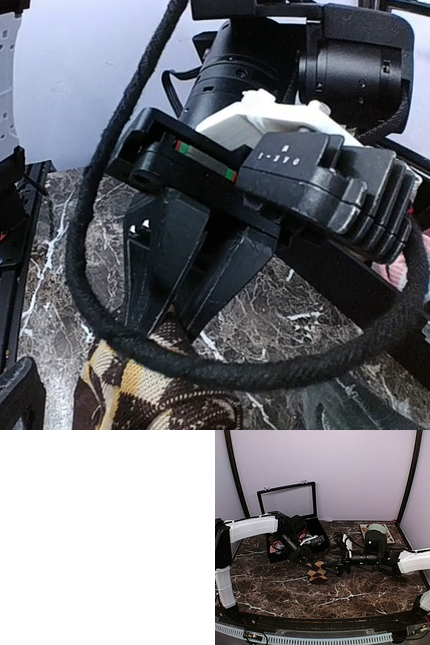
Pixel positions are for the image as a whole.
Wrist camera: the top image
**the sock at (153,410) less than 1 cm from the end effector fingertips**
Nope

